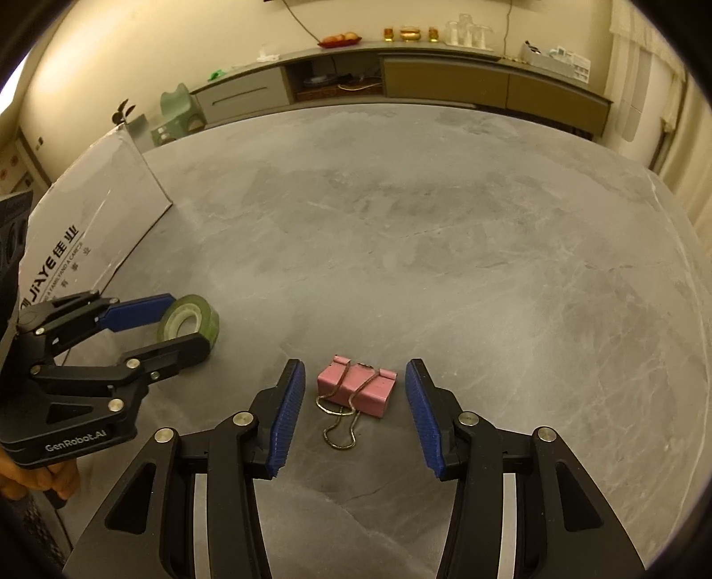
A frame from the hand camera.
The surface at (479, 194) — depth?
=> Roughly 19.0 cm.
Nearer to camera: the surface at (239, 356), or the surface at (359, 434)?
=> Should be the surface at (359, 434).
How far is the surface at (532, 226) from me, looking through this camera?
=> Roughly 16.6 cm.
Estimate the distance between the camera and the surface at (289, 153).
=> I'd say 26.5 cm.
